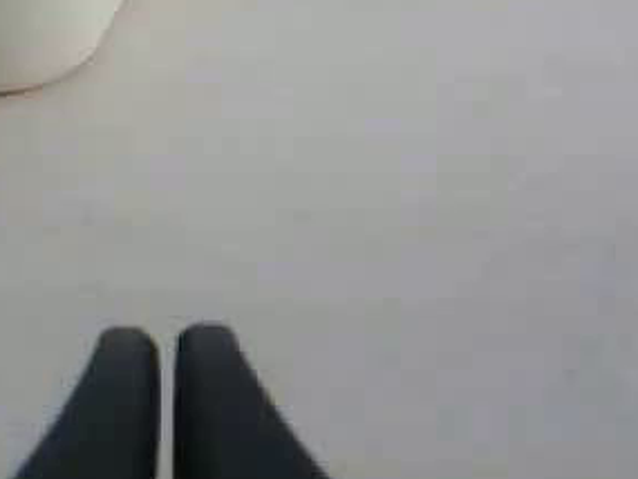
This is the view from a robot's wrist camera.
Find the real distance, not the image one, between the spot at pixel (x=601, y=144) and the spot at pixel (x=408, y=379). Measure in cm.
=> 15.4
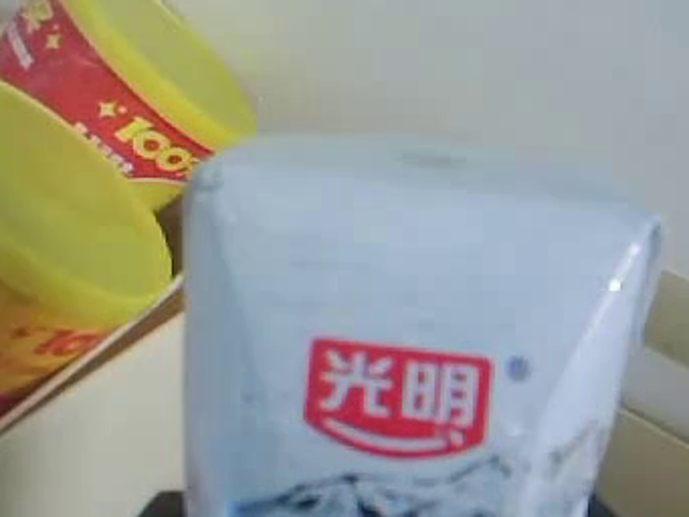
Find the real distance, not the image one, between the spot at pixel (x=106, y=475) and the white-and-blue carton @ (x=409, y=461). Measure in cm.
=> 15.5
